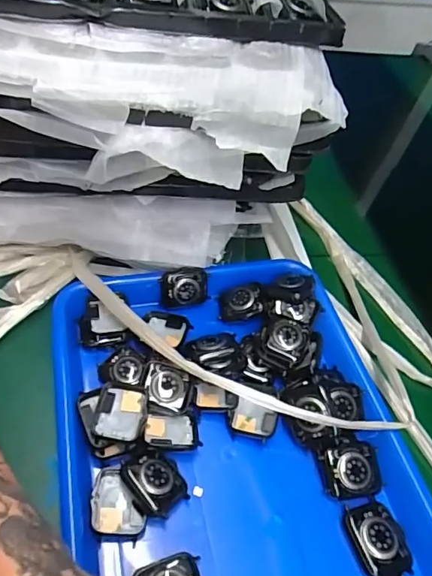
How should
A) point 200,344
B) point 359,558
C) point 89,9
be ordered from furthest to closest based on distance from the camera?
point 200,344, point 359,558, point 89,9

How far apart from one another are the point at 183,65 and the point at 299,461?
301mm

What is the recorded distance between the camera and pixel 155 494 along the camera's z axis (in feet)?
1.08

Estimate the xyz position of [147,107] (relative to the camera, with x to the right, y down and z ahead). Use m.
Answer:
(-0.046, -0.122, 0.308)

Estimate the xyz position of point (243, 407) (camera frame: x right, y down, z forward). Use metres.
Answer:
(0.021, 0.095, 0.386)

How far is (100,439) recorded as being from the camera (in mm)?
342

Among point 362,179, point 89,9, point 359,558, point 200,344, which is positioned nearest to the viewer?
point 89,9

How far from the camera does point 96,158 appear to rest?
12.81 inches

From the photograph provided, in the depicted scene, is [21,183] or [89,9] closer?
[89,9]

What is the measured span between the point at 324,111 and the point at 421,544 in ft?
1.01

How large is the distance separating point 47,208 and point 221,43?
0.620ft

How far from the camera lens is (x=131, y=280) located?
0.43 meters

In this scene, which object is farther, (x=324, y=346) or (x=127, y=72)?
(x=324, y=346)

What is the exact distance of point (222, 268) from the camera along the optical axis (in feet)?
1.48

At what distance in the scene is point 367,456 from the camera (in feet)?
1.22

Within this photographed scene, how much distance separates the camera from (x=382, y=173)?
3.383ft

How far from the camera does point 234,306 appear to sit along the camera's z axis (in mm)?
438

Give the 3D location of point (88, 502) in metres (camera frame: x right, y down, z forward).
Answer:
(-0.088, 0.146, 0.326)

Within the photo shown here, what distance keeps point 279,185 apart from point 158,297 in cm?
15.2

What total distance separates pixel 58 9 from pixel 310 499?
0.39m

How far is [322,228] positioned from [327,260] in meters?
0.05

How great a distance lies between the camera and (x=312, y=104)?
0.32 metres

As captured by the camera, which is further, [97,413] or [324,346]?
[324,346]
